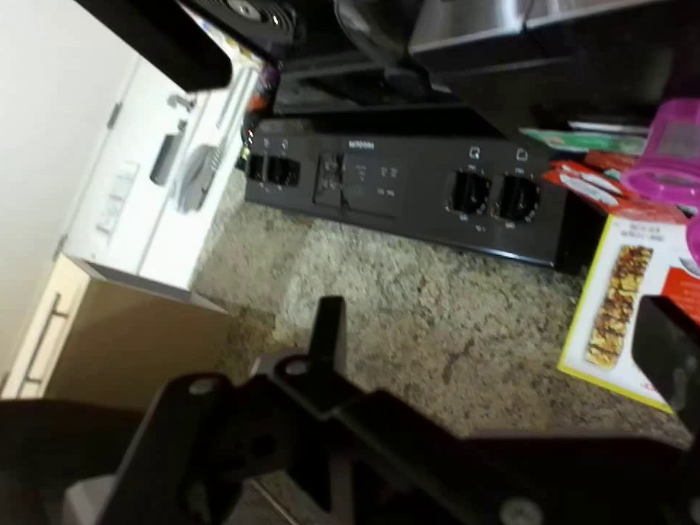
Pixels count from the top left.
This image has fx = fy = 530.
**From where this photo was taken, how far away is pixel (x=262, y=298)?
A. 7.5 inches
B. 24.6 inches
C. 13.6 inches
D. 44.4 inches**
D. 44.4 inches

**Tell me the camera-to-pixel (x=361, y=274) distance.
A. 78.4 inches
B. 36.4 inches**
B. 36.4 inches

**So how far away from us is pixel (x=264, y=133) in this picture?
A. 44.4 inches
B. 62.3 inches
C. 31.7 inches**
A. 44.4 inches

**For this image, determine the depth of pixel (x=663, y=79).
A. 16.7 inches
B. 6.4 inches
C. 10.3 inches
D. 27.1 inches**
C. 10.3 inches

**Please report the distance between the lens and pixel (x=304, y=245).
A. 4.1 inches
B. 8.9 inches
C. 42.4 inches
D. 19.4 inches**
C. 42.4 inches

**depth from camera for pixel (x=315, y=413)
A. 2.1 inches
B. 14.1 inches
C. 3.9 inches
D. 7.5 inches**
C. 3.9 inches

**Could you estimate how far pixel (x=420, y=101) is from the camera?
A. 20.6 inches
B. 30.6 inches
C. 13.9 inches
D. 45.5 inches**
B. 30.6 inches

